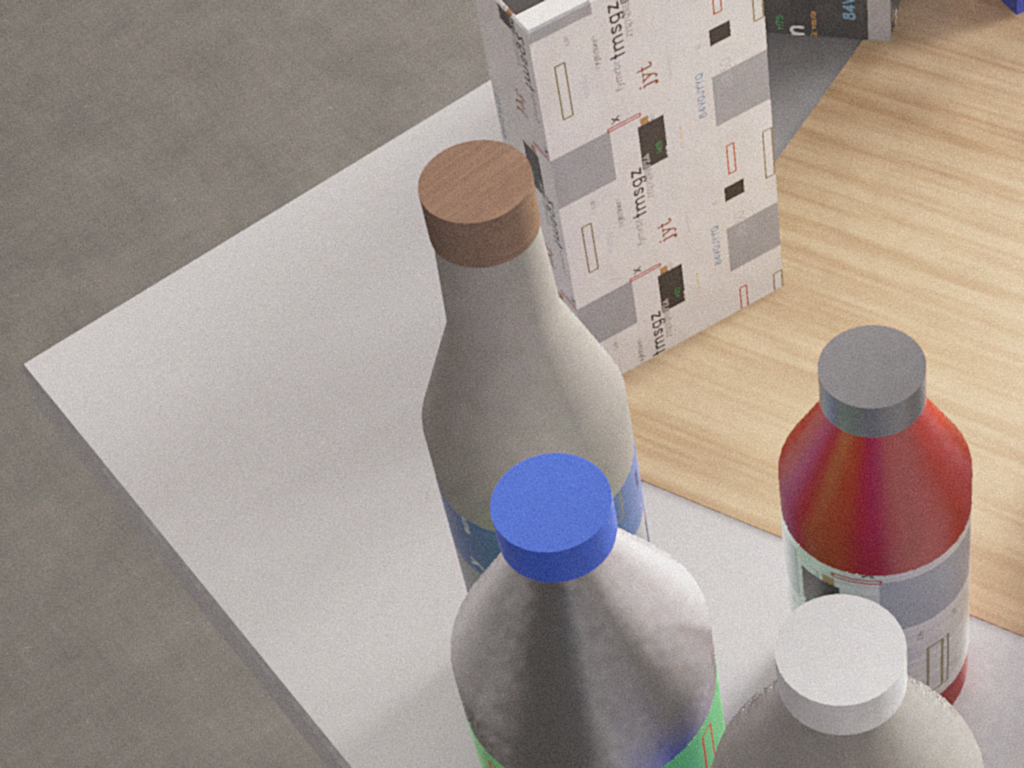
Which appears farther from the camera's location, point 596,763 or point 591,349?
point 591,349

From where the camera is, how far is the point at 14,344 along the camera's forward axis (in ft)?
5.919

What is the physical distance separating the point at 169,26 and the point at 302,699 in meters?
1.349

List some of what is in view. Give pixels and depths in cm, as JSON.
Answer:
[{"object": "bottle", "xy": [582, 635], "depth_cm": 56.6}]

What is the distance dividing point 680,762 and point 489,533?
3.81 inches

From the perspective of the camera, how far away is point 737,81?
76.3 centimetres

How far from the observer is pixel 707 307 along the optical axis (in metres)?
0.836

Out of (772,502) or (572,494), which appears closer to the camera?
(572,494)

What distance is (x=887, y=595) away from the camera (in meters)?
0.665

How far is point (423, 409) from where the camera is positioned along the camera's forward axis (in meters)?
0.655

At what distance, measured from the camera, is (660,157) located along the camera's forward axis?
2.519 feet

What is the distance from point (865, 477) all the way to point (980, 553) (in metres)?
0.144

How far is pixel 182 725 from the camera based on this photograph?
155.4 centimetres

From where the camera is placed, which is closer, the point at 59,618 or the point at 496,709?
the point at 496,709

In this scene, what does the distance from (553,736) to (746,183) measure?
0.285 metres

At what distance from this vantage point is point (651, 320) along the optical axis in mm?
824

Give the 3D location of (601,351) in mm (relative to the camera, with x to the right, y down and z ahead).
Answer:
(26, -9, 647)

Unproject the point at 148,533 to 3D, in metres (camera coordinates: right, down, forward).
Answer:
(-0.134, 0.055, 0.835)
